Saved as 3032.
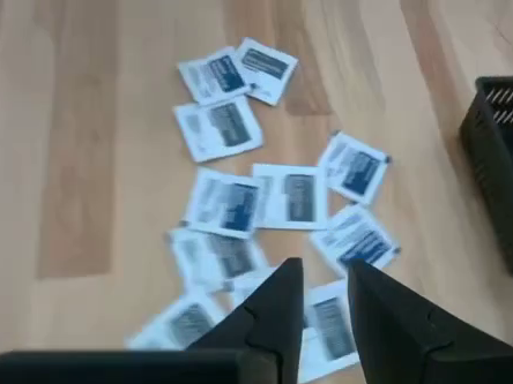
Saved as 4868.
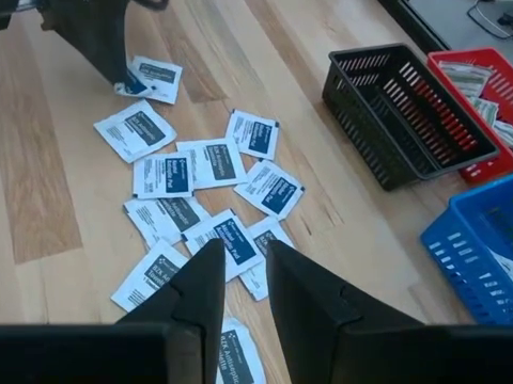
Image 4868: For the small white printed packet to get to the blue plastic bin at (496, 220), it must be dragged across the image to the right.
